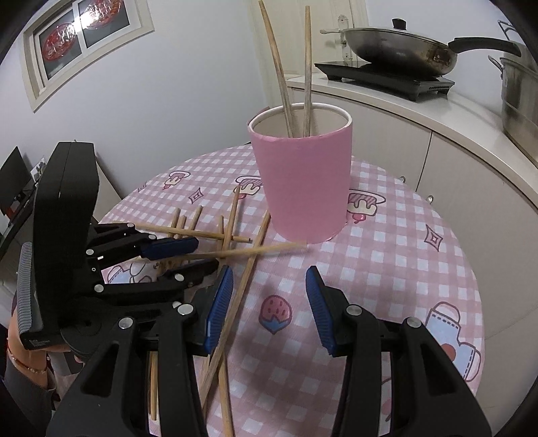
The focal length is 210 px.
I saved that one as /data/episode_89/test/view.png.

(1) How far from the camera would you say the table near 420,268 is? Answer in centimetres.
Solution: 14.7 centimetres
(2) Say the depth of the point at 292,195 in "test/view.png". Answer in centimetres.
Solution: 15.4 centimetres
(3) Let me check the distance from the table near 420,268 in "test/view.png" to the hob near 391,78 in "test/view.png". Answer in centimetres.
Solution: 34.4 centimetres
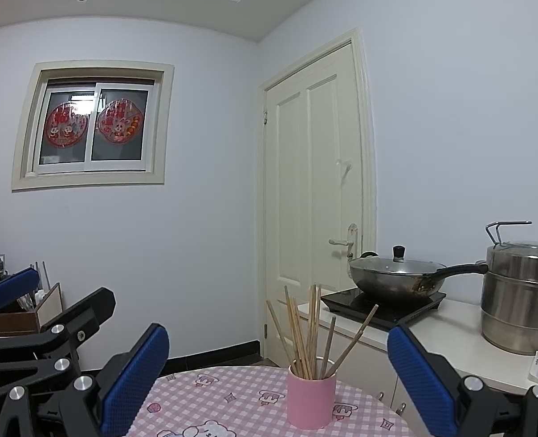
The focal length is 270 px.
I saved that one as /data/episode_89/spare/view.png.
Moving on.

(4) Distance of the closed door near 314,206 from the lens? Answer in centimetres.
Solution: 148.5 centimetres
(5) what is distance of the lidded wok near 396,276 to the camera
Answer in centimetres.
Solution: 65.5 centimetres
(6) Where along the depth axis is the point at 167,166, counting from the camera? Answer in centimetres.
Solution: 165.6 centimetres
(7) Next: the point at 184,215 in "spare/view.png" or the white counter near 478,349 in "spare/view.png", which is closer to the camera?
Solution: the white counter near 478,349 in "spare/view.png"
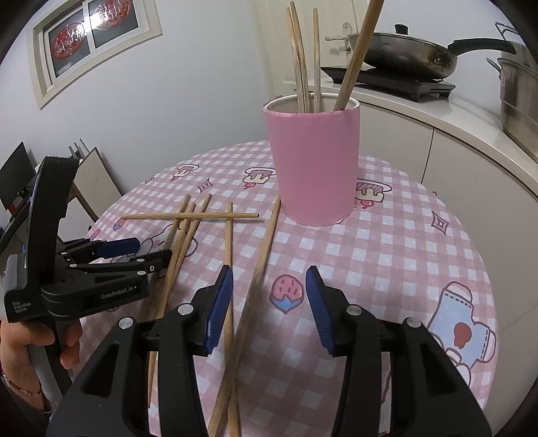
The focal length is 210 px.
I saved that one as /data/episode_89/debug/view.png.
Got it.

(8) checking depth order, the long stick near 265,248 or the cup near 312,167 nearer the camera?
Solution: the cup
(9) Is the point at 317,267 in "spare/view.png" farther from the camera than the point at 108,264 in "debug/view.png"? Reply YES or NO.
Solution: YES
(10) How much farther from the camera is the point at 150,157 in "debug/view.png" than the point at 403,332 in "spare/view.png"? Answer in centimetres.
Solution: 121.9 centimetres
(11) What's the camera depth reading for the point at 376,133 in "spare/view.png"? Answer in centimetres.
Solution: 112.6 centimetres
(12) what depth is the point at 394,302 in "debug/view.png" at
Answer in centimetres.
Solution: 12.5 centimetres
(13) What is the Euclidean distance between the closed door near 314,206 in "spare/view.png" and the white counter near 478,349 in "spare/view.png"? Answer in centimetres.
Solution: 113.3 centimetres
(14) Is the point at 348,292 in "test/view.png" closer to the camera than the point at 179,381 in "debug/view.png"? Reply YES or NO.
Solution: NO
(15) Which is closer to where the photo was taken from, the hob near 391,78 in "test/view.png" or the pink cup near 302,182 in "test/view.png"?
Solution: the pink cup
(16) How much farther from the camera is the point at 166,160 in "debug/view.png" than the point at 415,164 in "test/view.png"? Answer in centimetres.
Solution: 111.7 centimetres
